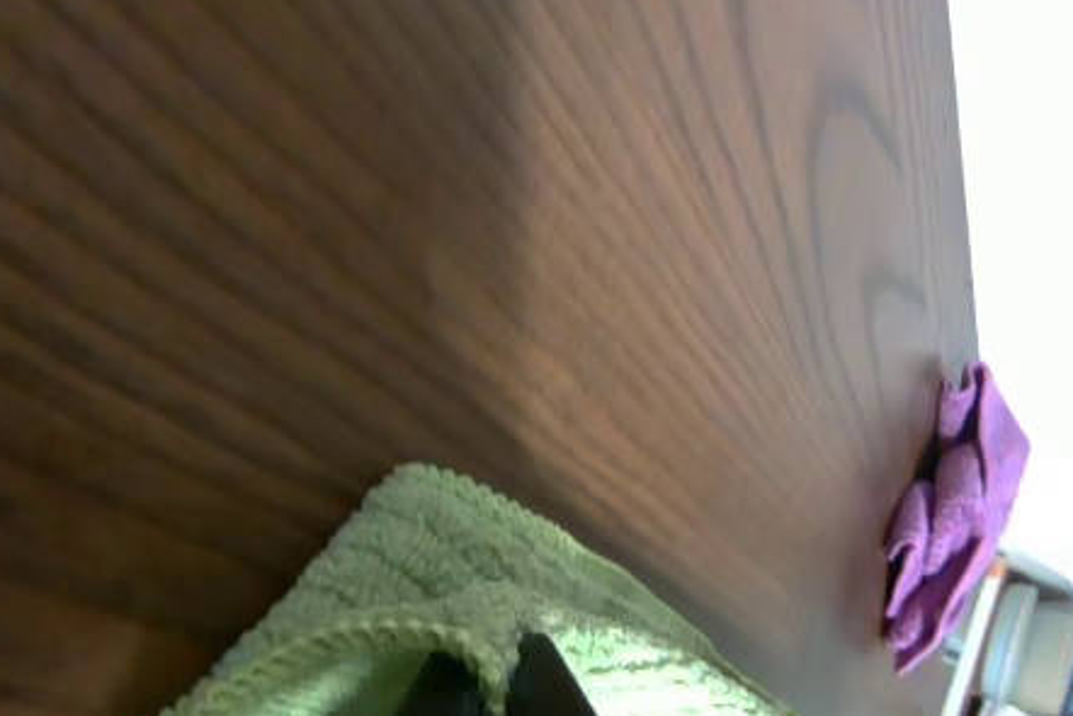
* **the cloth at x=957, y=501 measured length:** 188 mm.
